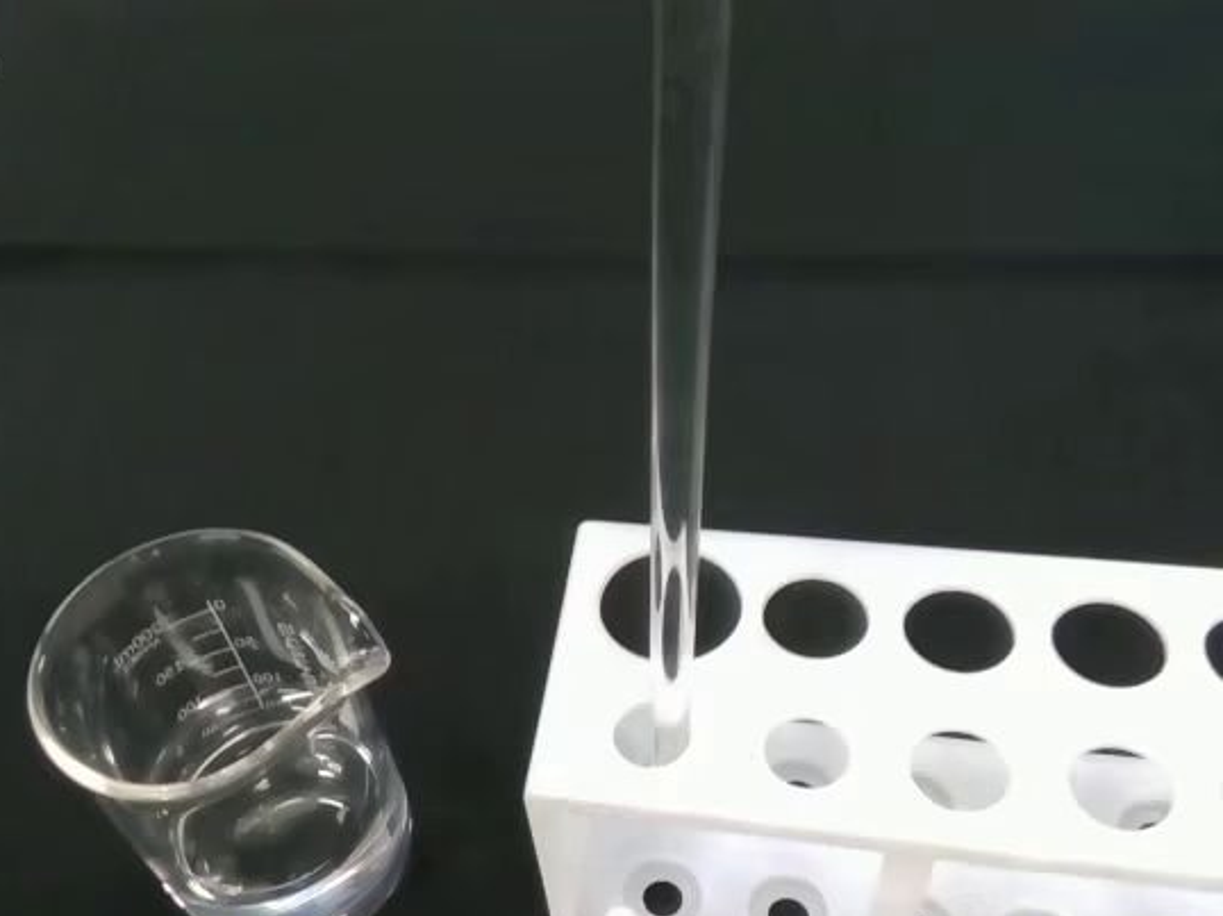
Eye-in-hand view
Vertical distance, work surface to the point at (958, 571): 8.8 cm
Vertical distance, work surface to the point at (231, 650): 5.3 cm
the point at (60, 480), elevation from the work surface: 0.0 cm
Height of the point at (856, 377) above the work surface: 0.0 cm
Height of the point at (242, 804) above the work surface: 8.3 cm
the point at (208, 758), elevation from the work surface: 2.4 cm
